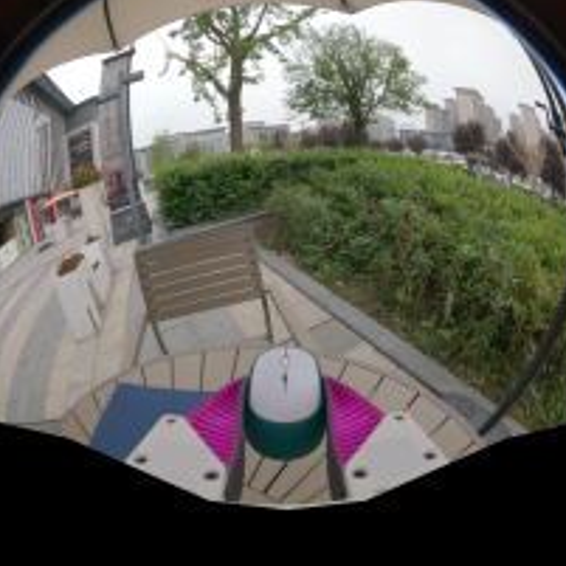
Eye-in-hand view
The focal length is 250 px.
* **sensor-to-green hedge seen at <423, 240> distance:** 1.43 m
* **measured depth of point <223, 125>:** 4.26 m
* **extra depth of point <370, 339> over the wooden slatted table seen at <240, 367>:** 1.02 m
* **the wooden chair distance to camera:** 0.88 m
